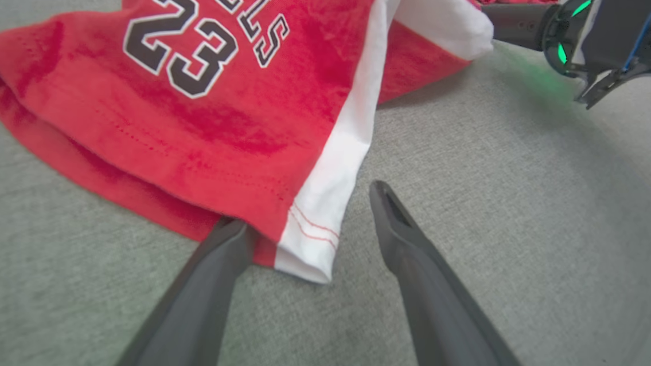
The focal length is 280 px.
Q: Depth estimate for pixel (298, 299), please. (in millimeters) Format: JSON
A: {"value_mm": 95}
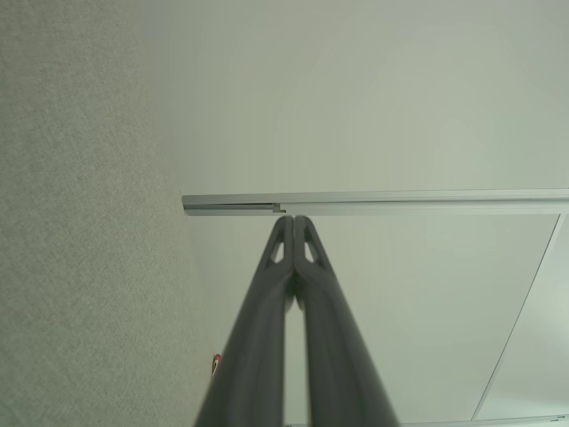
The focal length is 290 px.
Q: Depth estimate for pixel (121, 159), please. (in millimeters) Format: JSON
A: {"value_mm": 274}
